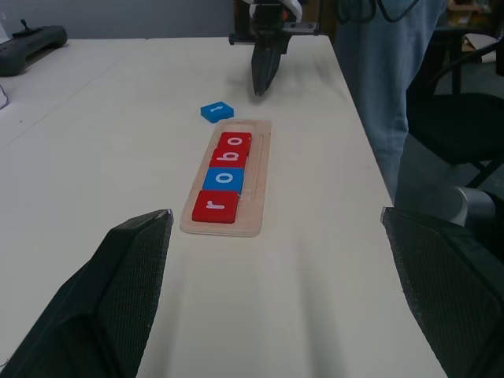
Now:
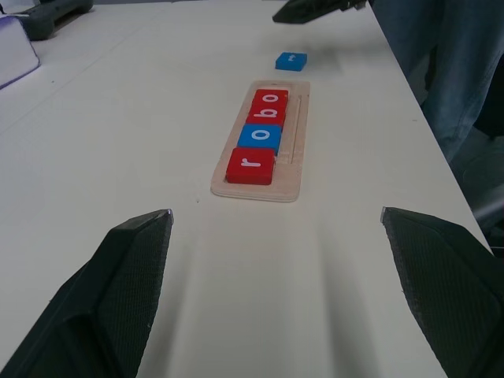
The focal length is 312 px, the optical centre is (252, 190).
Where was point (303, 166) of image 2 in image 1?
[265, 202]
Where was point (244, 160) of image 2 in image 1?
[209, 202]
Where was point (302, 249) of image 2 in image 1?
[263, 282]
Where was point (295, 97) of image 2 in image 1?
[258, 136]
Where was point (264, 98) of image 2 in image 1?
[229, 141]
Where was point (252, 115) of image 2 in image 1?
[216, 158]
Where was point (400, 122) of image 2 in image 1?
[352, 158]
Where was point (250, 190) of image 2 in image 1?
[216, 227]
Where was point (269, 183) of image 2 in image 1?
[233, 221]
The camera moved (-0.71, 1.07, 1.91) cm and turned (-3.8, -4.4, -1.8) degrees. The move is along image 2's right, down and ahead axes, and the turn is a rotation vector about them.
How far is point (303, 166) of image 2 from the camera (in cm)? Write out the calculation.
Match in image 1: (265, 202)
Lens distortion: small
With the camera's turn undone = (265, 202) rotated by (3.8, 4.4, 1.8) degrees = (289, 182)
Disparity in y = 182 − 166 = 16 px
Pixels from centre = 182 − 190 = -8 px
Depth = (focal length × move down − pixels from centre × move ahead) / disparity = (312 × 1.07 − (-8) × 1.91) / 16 = (333.84 − (-15.28)) / 16 = 349.12 / 16 = 21.8 cm
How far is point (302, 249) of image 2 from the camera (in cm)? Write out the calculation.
Match in image 1: (263, 282)
Lens distortion: small
With the camera's turn undone = (263, 282) rotated by (3.8, 4.4, 1.8) degrees = (284, 261)
Disparity in x = 284 − 302 = -18 px
Pixels from centre = 284 − 252 = 32 px
Depth = (focal length × move right − pixels from centre × move ahead) / disparity = (312 × (-0.71) − 32 × 1.91) / (-18) = (-221.52 − 61.12) / (-18) = -282.64 / (-18) = 15.7 cm
